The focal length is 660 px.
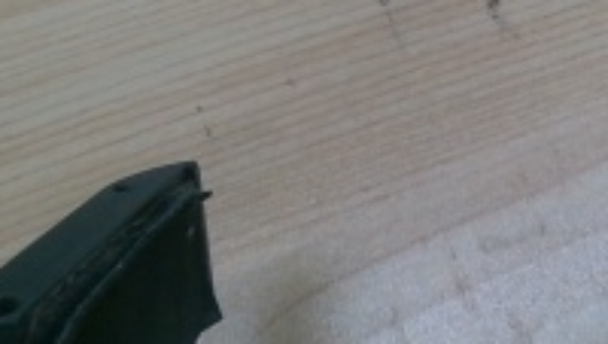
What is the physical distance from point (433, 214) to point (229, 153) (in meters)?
0.04

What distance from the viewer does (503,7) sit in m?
0.14

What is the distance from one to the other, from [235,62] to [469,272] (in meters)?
0.07

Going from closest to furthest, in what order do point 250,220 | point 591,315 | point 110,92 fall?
point 591,315, point 250,220, point 110,92

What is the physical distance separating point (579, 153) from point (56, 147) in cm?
10.7

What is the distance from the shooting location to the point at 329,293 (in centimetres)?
12.2

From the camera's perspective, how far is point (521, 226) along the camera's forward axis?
11.7cm

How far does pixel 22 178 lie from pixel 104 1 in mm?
44

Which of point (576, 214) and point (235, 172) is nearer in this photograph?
point (576, 214)

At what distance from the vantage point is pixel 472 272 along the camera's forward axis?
4.57 inches

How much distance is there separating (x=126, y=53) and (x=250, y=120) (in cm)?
3.5

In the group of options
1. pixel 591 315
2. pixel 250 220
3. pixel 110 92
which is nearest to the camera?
pixel 591 315

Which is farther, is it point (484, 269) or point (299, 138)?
point (299, 138)

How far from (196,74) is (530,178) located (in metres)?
0.07

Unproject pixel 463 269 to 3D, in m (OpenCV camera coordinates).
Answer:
(0.029, 0.018, 0.117)

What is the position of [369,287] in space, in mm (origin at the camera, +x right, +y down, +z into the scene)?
(12, 21, 120)

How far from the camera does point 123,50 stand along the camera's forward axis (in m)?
0.16

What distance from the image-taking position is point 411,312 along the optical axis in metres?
0.12

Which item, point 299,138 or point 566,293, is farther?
point 299,138

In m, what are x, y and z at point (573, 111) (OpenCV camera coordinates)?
(0.053, -0.012, 0.122)

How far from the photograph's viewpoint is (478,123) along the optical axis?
0.13 metres

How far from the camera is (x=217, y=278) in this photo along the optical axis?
12.8 cm

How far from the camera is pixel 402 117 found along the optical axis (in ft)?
0.43
